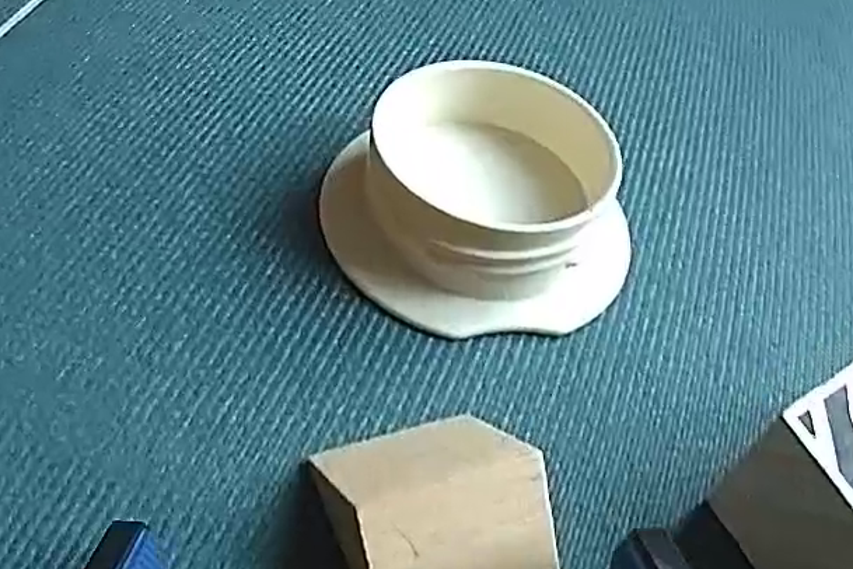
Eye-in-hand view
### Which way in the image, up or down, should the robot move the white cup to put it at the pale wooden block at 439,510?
down

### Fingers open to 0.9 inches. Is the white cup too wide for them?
yes

